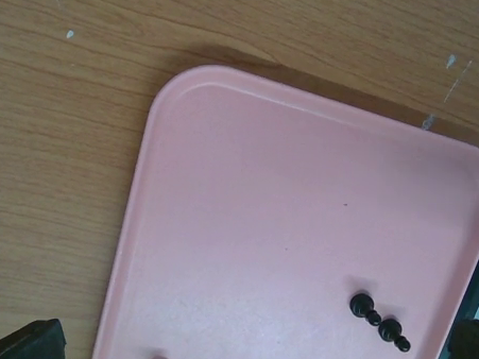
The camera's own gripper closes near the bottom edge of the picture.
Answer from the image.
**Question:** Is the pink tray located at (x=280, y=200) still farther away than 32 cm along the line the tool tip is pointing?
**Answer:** no

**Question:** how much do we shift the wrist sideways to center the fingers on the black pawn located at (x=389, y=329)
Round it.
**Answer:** 9 cm to the right

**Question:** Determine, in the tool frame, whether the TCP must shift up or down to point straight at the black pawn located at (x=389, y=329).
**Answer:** down

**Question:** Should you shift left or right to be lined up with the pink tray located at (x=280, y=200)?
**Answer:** right

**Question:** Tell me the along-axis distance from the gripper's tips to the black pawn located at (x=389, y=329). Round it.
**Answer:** 14 cm

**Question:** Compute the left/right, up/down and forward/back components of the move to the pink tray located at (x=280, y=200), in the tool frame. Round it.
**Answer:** 1 cm to the right / 3 cm down / 15 cm forward

